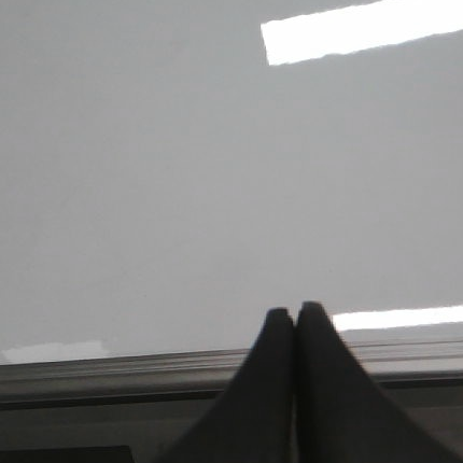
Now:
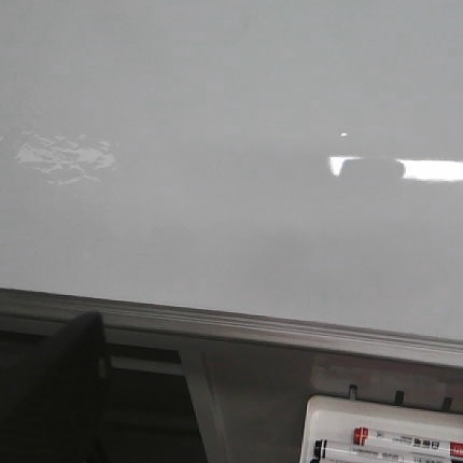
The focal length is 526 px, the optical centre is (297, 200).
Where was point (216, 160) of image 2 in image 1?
[155, 182]
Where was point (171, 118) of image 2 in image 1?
[107, 148]
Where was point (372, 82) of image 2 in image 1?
[305, 79]
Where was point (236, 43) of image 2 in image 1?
[169, 68]
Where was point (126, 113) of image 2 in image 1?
[60, 151]
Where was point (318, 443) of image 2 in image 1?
out of view
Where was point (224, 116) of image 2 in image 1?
[161, 137]
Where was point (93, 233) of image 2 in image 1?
[21, 284]
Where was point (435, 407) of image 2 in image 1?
out of view
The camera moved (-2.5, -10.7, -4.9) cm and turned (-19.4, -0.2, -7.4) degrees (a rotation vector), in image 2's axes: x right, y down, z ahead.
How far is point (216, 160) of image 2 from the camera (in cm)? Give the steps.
Same point in image 1: (155, 182)
Lens distortion: small
Corrected for the turn = (155, 182) rotated by (19.4, 0.2, 7.4) degrees = (162, -25)
Disparity in y = -25 - 160 = -185 px
Pixels from centre = -25 - 200 = -225 px
Depth = (focal length * move down - pixels from centre * move ahead) / disparity = (526 * (-10.7) - (-225) * (-4.9)) / (-185) = (-5628.2 - 1102.5) / (-185) = -6730.7 / (-185) = 36.4 cm
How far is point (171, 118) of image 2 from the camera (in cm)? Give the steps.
Same point in image 1: (107, 148)
Lens distortion: small
Corrected for the turn = (107, 148) rotated by (19.4, 0.2, 7.4) degrees = (110, -73)
Disparity in y = -73 - 118 = -191 px
Pixels from centre = -73 - 200 = -273 px
Depth = (focal length * move down - pixels from centre * move ahead) / disparity = (526 * (-10.7) - (-273) * (-4.9)) / (-191) = (-5628.2 - 1337.7) / (-191) = -6965.9 / (-191) = 36.5 cm
